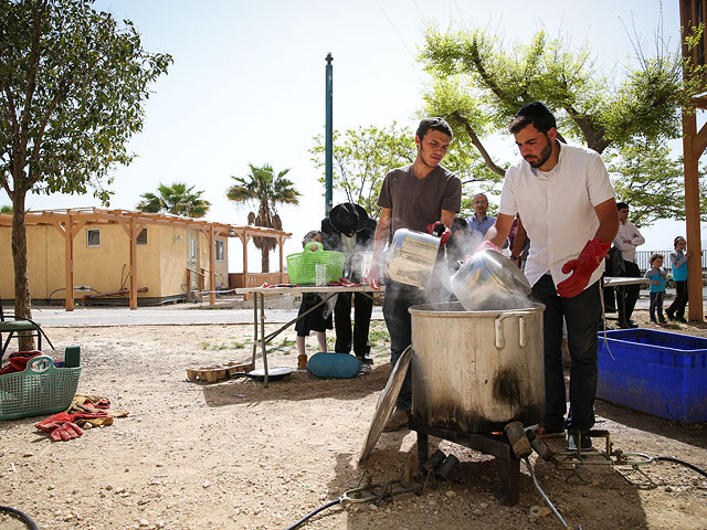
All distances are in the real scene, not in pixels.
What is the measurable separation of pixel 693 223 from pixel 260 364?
7.88 meters

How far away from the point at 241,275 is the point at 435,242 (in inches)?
874

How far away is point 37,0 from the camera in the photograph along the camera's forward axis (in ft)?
18.5

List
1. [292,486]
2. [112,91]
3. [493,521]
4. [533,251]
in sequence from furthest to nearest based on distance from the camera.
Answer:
[112,91] → [533,251] → [292,486] → [493,521]

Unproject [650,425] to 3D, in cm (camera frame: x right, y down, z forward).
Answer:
(191, 103, 323)

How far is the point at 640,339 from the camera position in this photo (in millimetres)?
4027

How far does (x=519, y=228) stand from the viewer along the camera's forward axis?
125 inches

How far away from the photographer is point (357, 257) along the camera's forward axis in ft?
16.8

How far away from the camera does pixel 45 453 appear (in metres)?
2.93

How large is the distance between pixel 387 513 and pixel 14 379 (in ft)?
9.81

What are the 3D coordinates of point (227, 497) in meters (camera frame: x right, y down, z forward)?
(-0.58, 1.06, 2.28)

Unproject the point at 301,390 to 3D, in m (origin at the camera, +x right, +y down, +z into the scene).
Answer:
(-0.46, 1.11, 4.43)

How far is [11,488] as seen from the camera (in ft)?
8.04

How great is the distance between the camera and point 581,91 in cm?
1173

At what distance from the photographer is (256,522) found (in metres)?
2.05

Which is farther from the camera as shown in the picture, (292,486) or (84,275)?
(84,275)

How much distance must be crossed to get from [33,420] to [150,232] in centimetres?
1565

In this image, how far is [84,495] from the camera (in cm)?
236

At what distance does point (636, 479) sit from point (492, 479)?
2.22ft

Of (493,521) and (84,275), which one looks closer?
(493,521)

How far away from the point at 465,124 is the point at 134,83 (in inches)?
360

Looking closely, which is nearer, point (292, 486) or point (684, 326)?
point (292, 486)

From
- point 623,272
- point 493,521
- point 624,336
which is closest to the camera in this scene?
point 493,521
